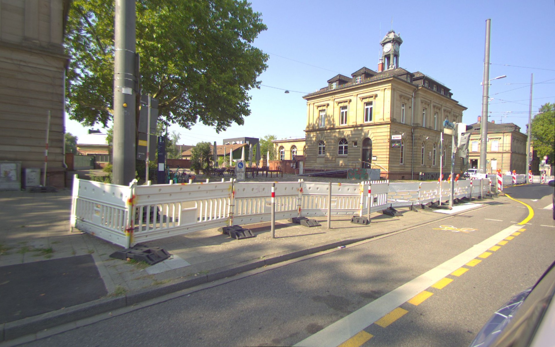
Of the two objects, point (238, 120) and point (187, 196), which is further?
point (238, 120)

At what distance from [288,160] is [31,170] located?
33208 mm

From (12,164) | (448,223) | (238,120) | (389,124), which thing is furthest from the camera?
(389,124)

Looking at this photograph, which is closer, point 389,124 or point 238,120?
point 238,120

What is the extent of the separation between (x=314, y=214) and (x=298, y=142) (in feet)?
132

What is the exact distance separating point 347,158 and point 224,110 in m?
18.6

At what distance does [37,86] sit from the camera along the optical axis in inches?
447

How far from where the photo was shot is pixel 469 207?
11540 millimetres

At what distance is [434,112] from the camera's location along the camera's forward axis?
34757 millimetres

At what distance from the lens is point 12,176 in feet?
35.1

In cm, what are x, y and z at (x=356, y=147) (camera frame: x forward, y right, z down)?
(3256, 938, -249)

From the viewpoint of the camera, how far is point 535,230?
24.0 feet

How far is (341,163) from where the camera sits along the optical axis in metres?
34.2

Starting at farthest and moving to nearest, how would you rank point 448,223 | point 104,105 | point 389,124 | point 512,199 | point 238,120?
point 389,124 > point 104,105 > point 238,120 > point 512,199 > point 448,223

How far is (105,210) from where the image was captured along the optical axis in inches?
195

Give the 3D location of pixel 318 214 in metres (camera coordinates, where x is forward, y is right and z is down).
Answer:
(7.92, 1.25, 1.19)

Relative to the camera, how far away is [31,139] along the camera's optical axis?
11.3m

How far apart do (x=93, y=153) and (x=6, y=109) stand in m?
35.2

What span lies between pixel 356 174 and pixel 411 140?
7.71 m

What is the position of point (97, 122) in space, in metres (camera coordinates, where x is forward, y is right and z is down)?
(30.89, -19.02, -4.95)

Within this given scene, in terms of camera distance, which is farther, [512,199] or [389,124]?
[389,124]

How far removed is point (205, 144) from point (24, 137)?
49.1 meters

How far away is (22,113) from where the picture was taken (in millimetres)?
11083
